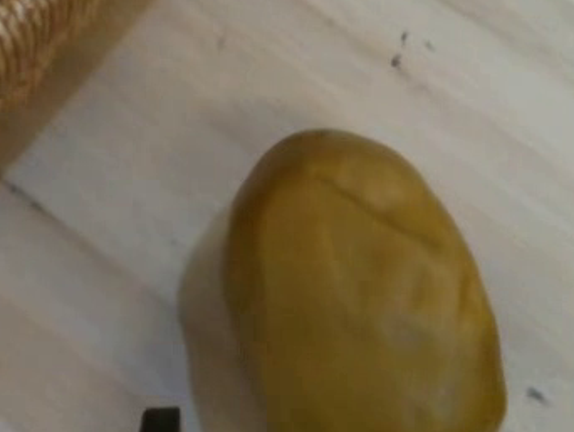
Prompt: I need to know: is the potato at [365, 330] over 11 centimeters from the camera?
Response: yes

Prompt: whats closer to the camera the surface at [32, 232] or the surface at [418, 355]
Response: the surface at [418, 355]

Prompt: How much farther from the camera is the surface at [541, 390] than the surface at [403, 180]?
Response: around 3.8 centimeters

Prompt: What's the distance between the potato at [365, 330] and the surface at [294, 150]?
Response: around 4.5 centimeters

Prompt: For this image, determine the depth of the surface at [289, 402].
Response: around 20.6 centimeters

